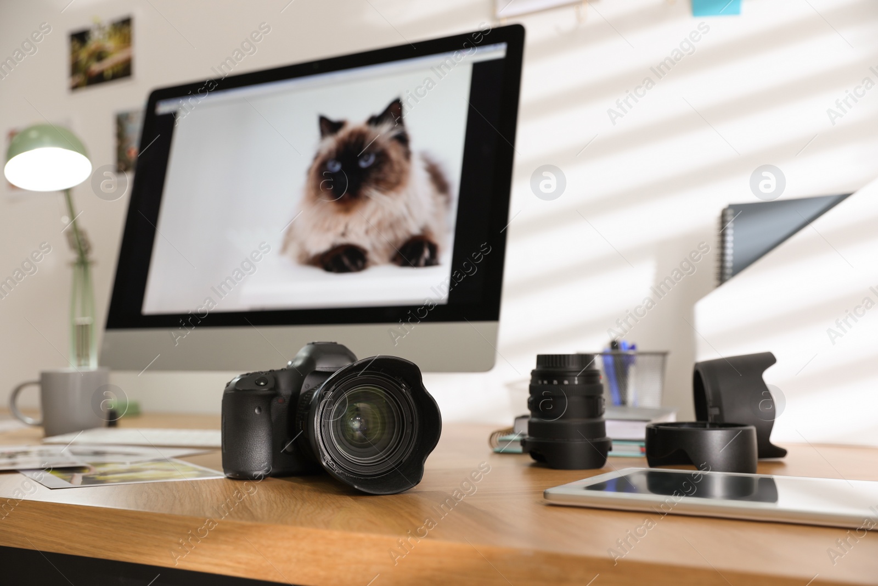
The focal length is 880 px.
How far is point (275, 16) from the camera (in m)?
1.51
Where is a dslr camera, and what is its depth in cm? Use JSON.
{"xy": [331, 421], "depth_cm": 73.2}
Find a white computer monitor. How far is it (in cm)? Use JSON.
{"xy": [325, 212], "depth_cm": 105.9}
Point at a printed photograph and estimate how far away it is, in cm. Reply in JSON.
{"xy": [121, 473], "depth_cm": 81.8}
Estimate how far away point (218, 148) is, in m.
1.14
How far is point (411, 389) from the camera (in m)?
0.75
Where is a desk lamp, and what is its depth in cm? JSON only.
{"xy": [61, 173], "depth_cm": 129.1}
